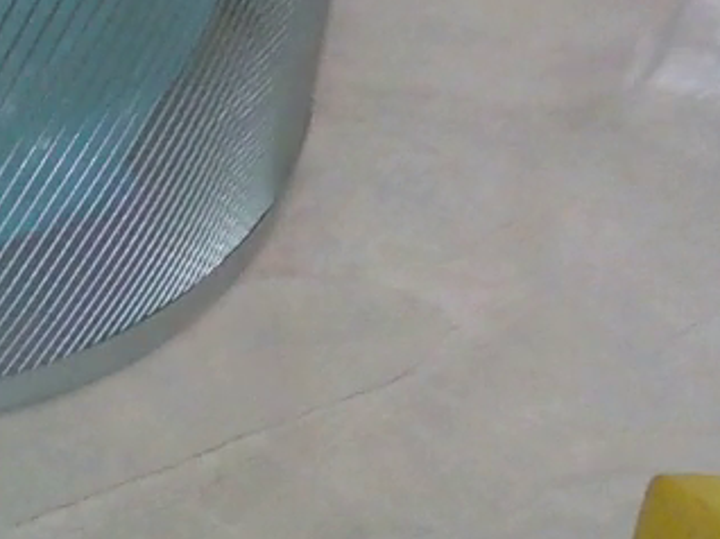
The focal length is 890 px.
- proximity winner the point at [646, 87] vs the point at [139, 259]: point at [139, 259]
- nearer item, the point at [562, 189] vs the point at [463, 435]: point at [463, 435]
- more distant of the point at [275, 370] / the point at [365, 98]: point at [365, 98]
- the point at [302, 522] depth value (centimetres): 20
